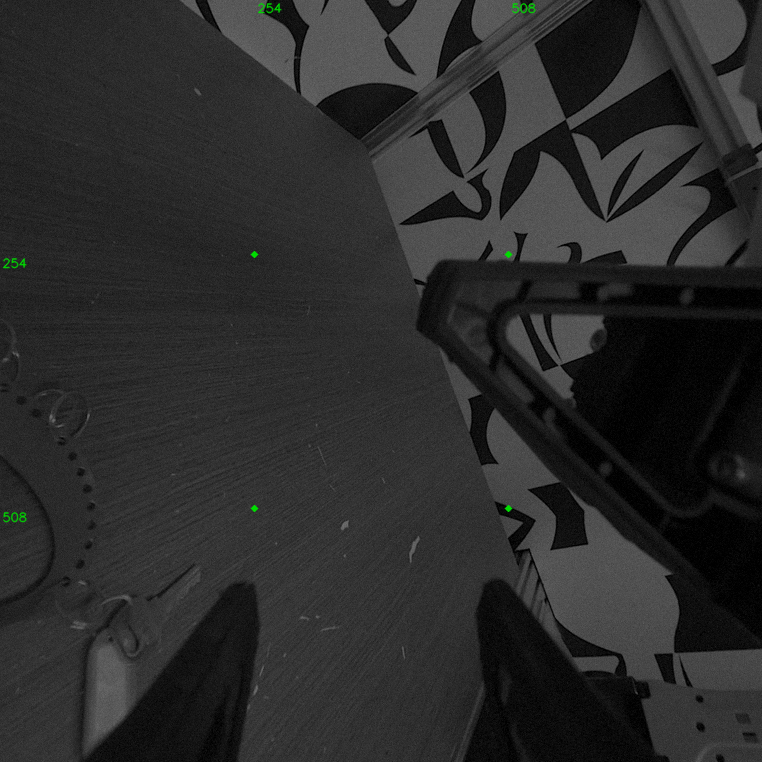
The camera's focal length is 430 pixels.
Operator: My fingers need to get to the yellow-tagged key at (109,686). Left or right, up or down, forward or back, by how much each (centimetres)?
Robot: 11.1 centimeters left, 11.5 centimeters down and 4.8 centimeters forward to get there.
